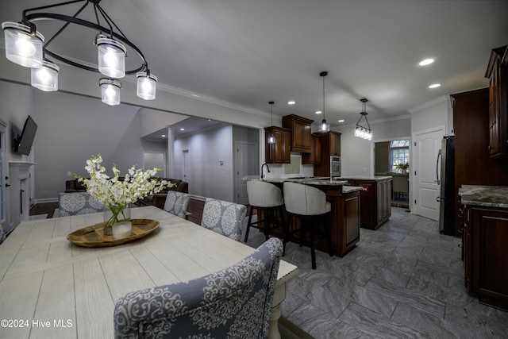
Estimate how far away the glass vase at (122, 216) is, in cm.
132.4
